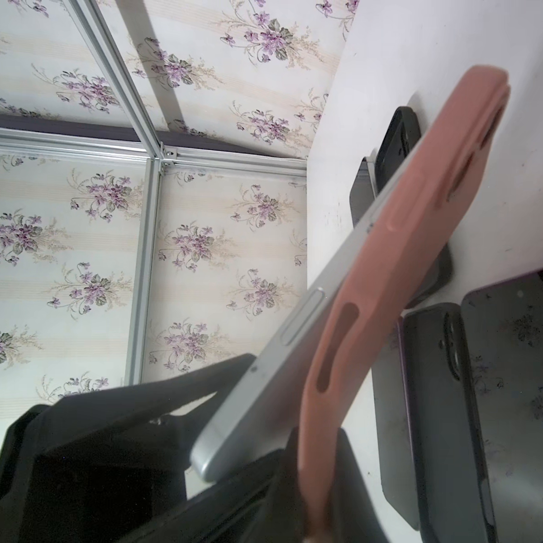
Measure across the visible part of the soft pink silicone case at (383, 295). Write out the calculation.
True size ≈ 11.6 cm
Opposite edges: (299, 484), (486, 66)
Size in the image = √((486 - 299)² + (484 - 66)²) = 458 px
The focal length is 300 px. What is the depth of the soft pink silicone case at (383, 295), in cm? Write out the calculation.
Depth = focal length × true size / size in the image = 300 × 11.6 / 458 = 7.6 cm
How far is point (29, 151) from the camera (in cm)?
72.4
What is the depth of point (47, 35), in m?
0.551
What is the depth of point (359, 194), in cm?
35.1
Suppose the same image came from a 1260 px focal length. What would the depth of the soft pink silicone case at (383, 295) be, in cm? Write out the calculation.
Depth = focal length × true size / size in the image = 1260 × 11.6 / 458 = 31.9 cm
